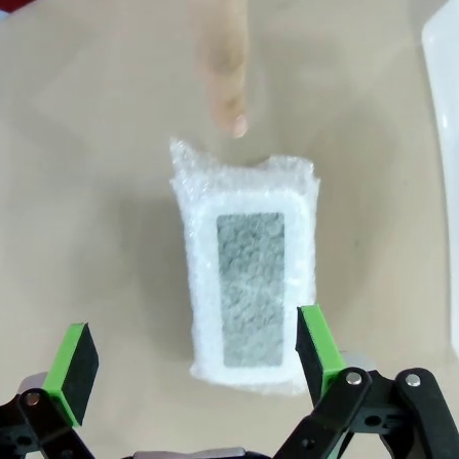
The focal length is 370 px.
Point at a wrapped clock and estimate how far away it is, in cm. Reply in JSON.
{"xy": [247, 284], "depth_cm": 22.7}
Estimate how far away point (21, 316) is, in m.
0.316
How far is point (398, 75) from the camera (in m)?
0.234
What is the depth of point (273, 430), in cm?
31.6
